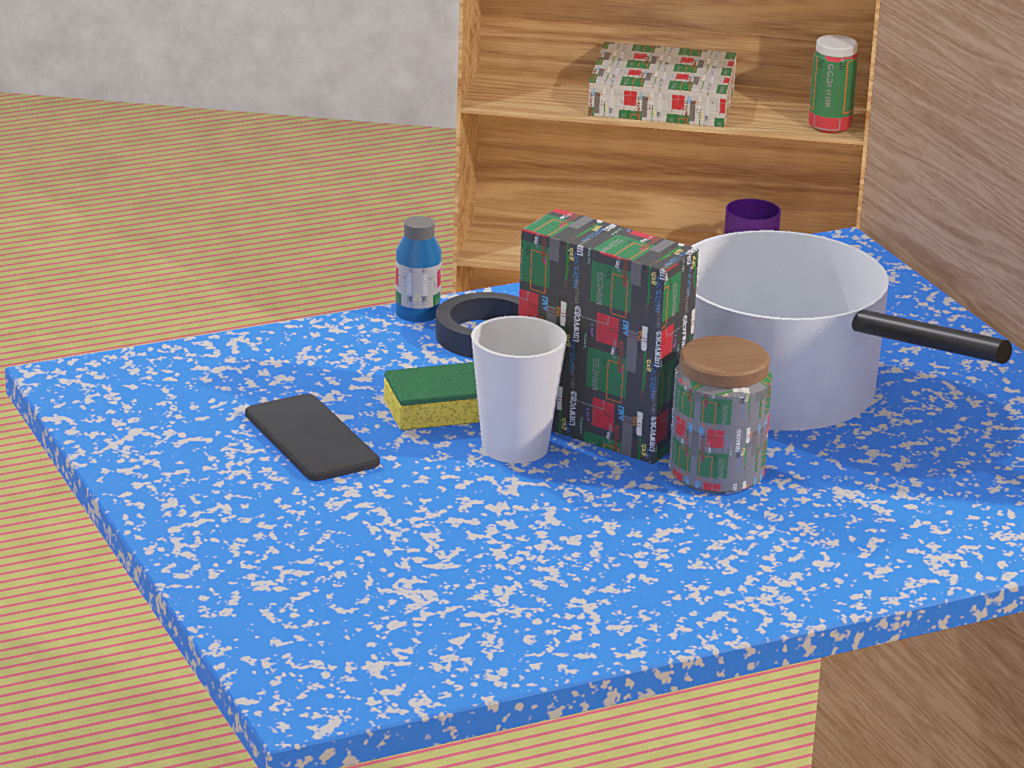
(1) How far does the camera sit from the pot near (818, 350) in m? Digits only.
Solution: 2.77
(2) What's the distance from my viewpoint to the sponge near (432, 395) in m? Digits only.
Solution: 2.77
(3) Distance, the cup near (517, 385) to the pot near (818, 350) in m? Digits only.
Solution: 0.29
